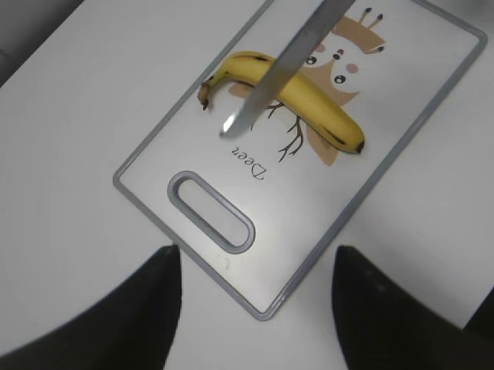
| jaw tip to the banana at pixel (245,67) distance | 31.1 centimetres |
